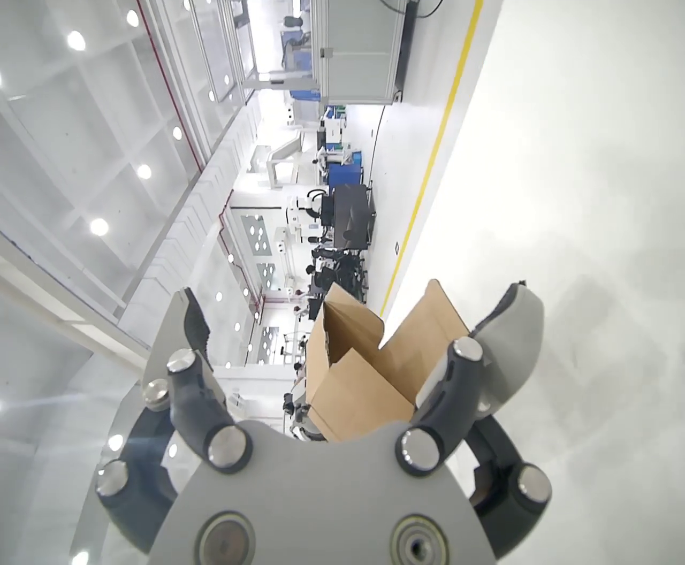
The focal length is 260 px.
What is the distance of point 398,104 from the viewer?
2.73 meters

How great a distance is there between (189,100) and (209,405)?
715.6 centimetres

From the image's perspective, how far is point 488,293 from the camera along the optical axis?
0.29m

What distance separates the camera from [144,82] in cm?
449.1

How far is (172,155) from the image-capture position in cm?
541.5

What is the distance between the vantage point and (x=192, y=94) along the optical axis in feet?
17.32

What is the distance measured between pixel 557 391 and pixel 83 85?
607.0 centimetres

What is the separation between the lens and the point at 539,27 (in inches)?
7.63

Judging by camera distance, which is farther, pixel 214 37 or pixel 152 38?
pixel 152 38

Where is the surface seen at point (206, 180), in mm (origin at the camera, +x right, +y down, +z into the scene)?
(-3146, -2168, 5953)

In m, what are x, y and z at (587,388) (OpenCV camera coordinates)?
(0.177, 0.083, 0.166)

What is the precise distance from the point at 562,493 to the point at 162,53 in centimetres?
722.6

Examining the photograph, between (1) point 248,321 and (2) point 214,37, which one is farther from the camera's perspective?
(1) point 248,321

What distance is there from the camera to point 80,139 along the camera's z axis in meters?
3.59

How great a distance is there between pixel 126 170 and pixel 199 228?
1.73 meters

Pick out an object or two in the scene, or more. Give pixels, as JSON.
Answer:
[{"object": "carton", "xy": [358, 369]}]

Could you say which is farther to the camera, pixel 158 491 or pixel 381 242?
pixel 381 242

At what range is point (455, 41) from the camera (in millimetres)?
1541
